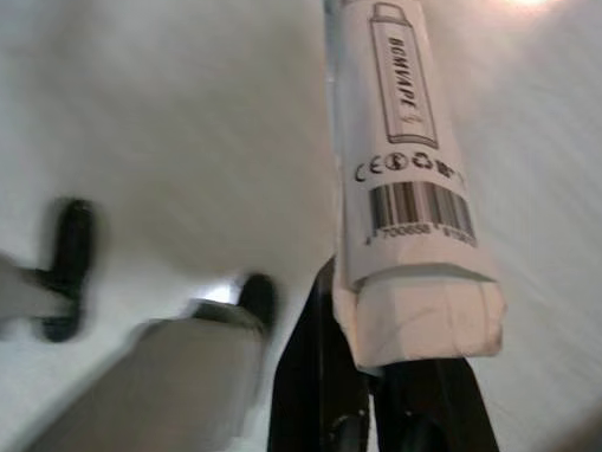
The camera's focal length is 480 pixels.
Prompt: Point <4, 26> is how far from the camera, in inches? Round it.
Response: approximately 33 in

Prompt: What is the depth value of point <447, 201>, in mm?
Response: approximately 78 mm

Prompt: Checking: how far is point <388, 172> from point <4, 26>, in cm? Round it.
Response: approximately 99 cm

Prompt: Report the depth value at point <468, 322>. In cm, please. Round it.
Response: approximately 7 cm

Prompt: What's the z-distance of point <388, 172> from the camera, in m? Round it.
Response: approximately 0.08 m

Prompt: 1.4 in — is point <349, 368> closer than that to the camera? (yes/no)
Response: no

